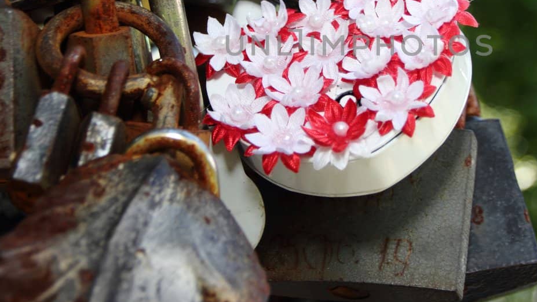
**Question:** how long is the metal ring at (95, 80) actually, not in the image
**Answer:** around 4.1 cm

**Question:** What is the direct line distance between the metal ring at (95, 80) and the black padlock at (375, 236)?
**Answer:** around 10.8 cm

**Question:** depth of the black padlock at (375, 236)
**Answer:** around 43.9 cm

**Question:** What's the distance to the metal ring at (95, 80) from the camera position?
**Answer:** around 38.4 cm

